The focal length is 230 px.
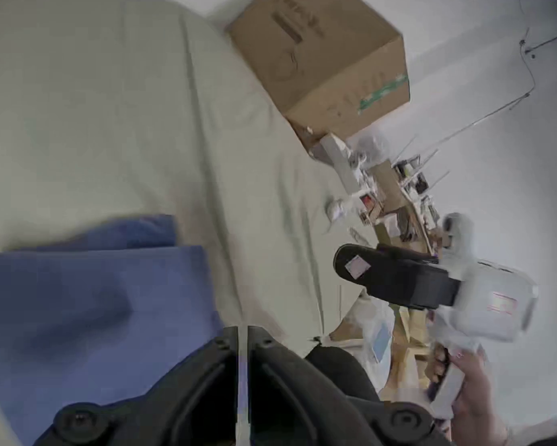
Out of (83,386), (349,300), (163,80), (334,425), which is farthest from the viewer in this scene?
(349,300)

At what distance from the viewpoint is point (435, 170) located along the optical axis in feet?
6.965

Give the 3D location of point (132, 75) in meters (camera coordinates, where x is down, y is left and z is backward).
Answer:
(-0.233, 0.213, -0.256)

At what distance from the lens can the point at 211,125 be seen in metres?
0.360

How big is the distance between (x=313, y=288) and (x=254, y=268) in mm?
146

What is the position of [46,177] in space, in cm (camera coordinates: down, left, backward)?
(-4.5, 20.3, -12.8)

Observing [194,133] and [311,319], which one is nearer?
[194,133]

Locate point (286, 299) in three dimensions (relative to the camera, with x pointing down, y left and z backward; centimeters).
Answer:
(11.3, -1.4, -32.7)

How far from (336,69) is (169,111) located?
1.856ft

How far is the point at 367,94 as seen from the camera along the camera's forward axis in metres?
0.760

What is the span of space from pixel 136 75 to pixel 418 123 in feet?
7.926

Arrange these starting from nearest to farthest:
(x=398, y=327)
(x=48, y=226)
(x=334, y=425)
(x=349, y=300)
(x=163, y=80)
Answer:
(x=334, y=425) → (x=48, y=226) → (x=163, y=80) → (x=349, y=300) → (x=398, y=327)

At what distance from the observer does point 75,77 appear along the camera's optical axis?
0.173 meters

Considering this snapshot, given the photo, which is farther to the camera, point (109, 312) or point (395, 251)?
point (395, 251)

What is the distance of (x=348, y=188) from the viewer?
928 mm

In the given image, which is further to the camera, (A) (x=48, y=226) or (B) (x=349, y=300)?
(B) (x=349, y=300)

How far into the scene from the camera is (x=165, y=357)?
0.512ft

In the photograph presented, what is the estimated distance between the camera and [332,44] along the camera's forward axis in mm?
595

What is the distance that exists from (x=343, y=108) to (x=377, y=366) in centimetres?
89.7

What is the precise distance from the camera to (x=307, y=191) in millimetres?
570

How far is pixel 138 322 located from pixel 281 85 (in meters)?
0.802

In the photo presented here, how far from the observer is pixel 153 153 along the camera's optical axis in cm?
24.1

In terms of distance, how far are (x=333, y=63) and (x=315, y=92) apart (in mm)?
118
